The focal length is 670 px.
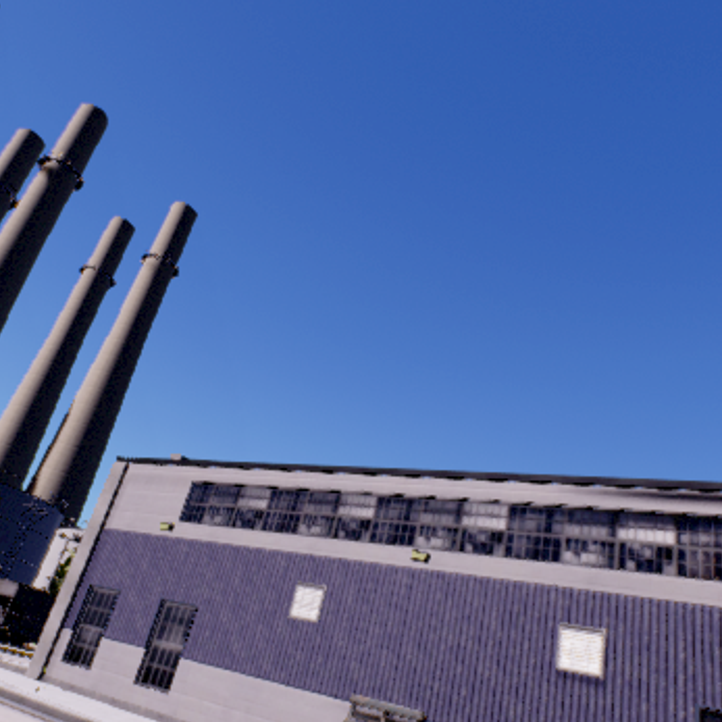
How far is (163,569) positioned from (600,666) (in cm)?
1359

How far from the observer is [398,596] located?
17.5 metres

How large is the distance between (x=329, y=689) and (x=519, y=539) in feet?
20.3

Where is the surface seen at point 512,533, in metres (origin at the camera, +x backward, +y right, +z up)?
(-17.14, 3.83, -4.50)

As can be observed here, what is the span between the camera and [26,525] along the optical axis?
66.7 m

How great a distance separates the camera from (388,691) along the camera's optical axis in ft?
53.4

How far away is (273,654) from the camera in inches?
716

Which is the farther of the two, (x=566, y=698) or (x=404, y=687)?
(x=404, y=687)

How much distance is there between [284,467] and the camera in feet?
70.0

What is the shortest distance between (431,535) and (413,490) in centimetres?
143

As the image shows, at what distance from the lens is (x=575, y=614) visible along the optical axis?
15361 mm

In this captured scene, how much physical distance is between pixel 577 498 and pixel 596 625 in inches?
118

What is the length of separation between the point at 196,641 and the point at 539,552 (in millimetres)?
10382

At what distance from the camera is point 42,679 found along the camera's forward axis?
70.2 ft

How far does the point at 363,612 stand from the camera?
17657mm

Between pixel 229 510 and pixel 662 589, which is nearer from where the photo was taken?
pixel 662 589

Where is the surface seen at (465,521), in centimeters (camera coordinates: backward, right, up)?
(-1791, 273, -438)

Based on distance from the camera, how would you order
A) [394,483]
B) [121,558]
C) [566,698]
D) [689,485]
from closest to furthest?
1. [566,698]
2. [689,485]
3. [394,483]
4. [121,558]

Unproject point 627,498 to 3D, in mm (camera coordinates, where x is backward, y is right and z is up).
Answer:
(-16212, 6329, -3378)

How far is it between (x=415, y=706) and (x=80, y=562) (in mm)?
13476

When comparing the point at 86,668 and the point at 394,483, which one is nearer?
the point at 394,483

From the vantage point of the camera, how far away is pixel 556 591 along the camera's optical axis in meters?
15.8

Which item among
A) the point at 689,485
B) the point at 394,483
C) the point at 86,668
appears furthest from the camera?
the point at 86,668
